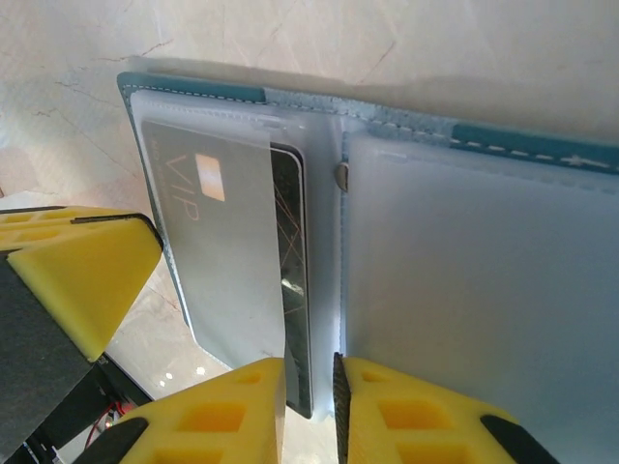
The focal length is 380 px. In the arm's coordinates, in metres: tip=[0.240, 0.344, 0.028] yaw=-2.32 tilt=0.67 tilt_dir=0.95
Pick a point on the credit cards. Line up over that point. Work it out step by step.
Credit cards: at (227, 261)
Where the gripper would land: (327, 358)
Error right in the picture ≈ -0.032 m
Error up in the picture ≈ 0.018 m
Picture right, in the arm's axes = (cos(yaw), sin(yaw)) = (cos(-2.32), sin(-2.32)) = (-0.681, -0.732)
Picture up, in the arm's axes = (-sin(yaw), cos(yaw)) = (0.732, -0.681)
Move = error right × picture right + error up × picture up = -0.032 × (-0.681, -0.732) + 0.018 × (0.732, -0.681) = (0.035, 0.011) m
Goal = tip + move = (0.240, 0.344) + (0.035, 0.011) = (0.275, 0.355) m
Length of the move = √(0.035² + 0.011²) = 0.037 m
Already lined up (within 0.02 m)? 0.037 ≥ 0.02, so no
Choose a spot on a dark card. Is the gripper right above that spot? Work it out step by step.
Dark card: at (295, 290)
Where the gripper would land: (327, 358)
Error right in the picture ≈ -0.008 m
Error up in the picture ≈ 0.019 m
Picture right, in the arm's axes = (cos(yaw), sin(yaw)) = (cos(-2.32), sin(-2.32)) = (-0.681, -0.732)
Picture up, in the arm's axes = (-sin(yaw), cos(yaw)) = (0.732, -0.681)
Move = error right × picture right + error up × picture up = -0.008 × (-0.681, -0.732) + 0.019 × (0.732, -0.681) = (0.019, -0.007) m
Goal = tip + move = (0.240, 0.344) + (0.019, -0.007) = (0.259, 0.337) m
Length of the move = √(0.019² + (-0.007)²) = 0.02025 m
Lined up (within 0.02 m)? 0.02025 ≥ 0.02, so no
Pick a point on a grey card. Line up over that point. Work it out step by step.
Grey card: at (213, 290)
Where the gripper would land: (327, 358)
Error right in the picture ≈ -0.042 m
Error up in the picture ≈ 0.004 m
Picture right, in the arm's axes = (cos(yaw), sin(yaw)) = (cos(-2.32), sin(-2.32)) = (-0.681, -0.732)
Picture up, in the arm's axes = (-sin(yaw), cos(yaw)) = (0.732, -0.681)
Move = error right × picture right + error up × picture up = -0.042 × (-0.681, -0.732) + 0.004 × (0.732, -0.681) = (0.032, 0.028) m
Goal = tip + move = (0.240, 0.344) + (0.032, 0.028) = (0.272, 0.372) m
Length of the move = √(0.032² + 0.028²) = 0.043 m
Already lined up (within 0.02 m)? 0.043 ≥ 0.02, so no
